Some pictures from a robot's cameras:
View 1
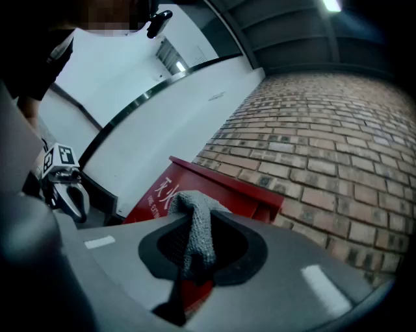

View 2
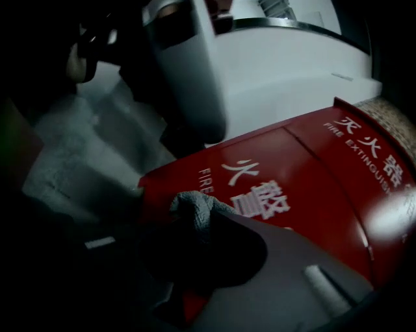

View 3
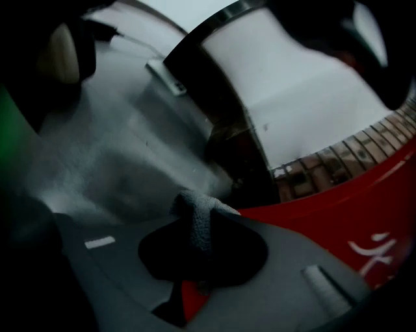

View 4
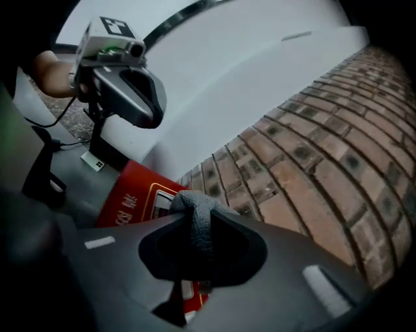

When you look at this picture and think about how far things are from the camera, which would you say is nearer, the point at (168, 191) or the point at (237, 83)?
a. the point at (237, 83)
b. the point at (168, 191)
b.

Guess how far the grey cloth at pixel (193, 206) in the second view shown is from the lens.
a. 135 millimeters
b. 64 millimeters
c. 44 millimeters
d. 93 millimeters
d.

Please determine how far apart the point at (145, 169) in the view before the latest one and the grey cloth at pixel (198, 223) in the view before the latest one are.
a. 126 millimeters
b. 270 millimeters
a.

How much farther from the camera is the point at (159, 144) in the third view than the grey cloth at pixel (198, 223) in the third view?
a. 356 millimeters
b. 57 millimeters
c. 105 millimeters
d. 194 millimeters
c.

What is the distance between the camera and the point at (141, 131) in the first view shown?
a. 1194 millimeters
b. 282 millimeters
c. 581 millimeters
c.

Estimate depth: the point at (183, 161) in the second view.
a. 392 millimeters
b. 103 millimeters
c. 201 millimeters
c.

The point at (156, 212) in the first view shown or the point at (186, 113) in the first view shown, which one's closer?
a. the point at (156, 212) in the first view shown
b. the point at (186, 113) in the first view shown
a.

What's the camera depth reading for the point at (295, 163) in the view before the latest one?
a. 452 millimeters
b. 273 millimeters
b.

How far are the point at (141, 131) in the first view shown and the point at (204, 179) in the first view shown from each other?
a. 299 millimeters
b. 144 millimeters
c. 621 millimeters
c.

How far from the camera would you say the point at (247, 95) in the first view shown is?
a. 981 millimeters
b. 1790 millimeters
a.

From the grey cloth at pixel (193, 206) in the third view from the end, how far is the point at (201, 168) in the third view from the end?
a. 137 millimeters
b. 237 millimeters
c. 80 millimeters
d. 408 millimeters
c.

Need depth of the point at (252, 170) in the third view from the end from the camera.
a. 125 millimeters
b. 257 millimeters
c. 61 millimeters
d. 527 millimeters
a.

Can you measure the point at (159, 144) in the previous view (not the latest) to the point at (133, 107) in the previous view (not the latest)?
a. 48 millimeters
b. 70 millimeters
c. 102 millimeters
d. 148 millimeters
c.

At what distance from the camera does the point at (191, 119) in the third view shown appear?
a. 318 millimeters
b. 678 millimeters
a.

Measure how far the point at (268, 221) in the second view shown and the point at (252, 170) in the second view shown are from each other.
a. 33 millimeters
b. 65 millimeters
b.

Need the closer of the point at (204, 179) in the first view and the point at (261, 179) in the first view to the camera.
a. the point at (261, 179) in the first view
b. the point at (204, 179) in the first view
b.

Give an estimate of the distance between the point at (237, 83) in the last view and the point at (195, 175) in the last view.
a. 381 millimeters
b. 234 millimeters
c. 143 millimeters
a.

